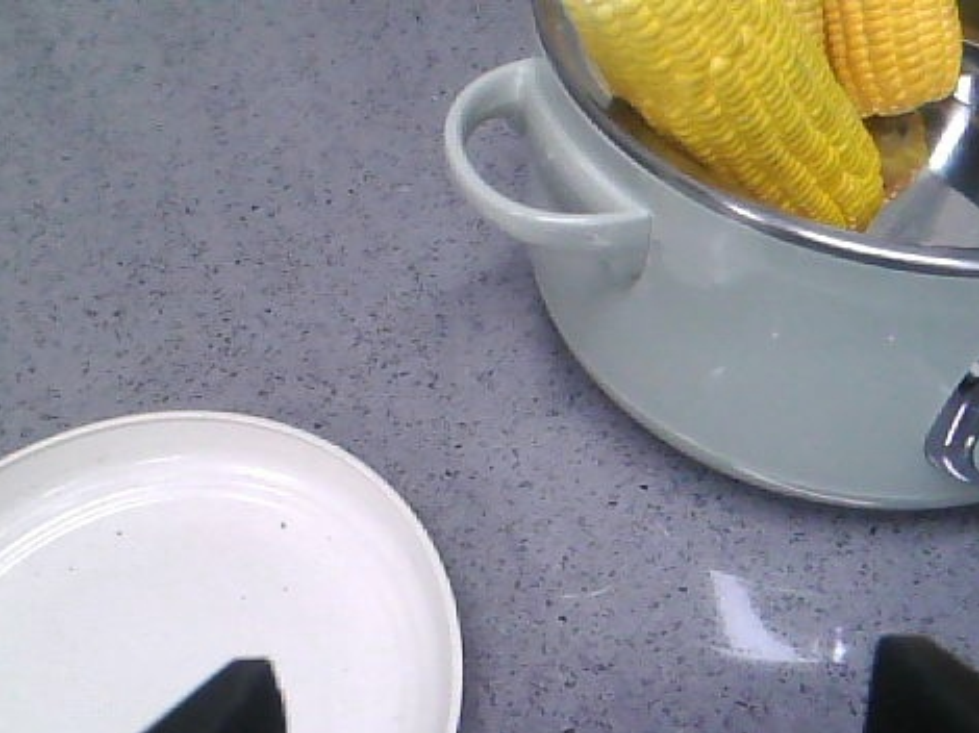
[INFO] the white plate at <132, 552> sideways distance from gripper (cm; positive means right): -14.2
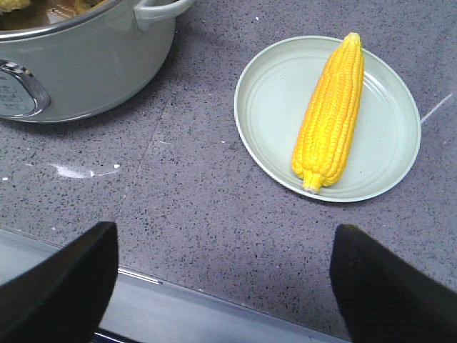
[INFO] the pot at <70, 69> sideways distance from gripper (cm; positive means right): -12.1
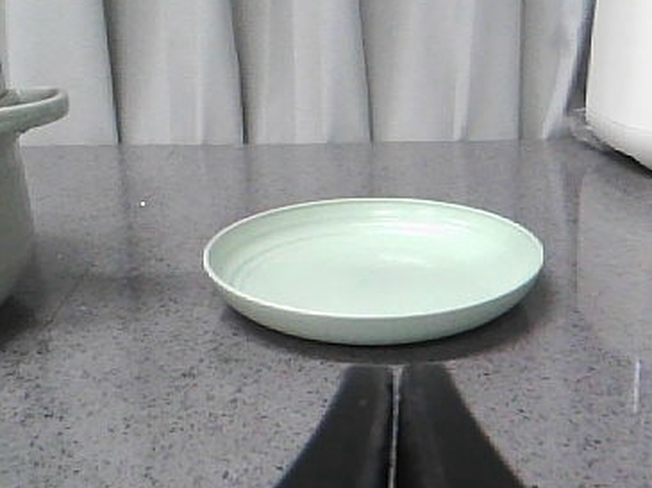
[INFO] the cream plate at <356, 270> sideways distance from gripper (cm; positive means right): -2.0
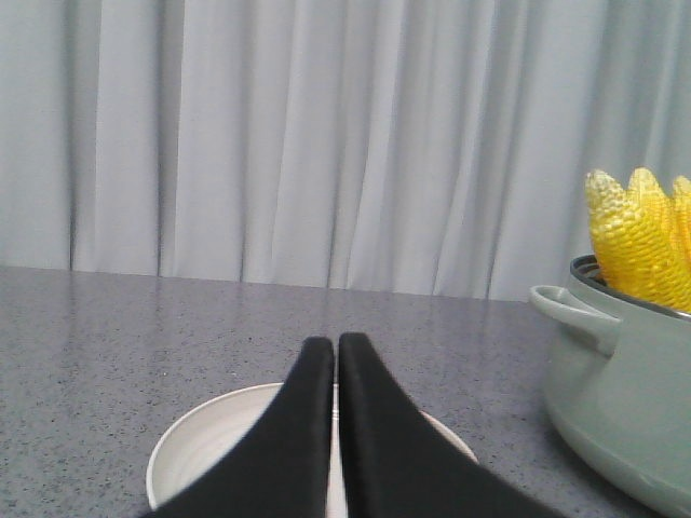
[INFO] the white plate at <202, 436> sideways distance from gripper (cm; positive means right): -8.1
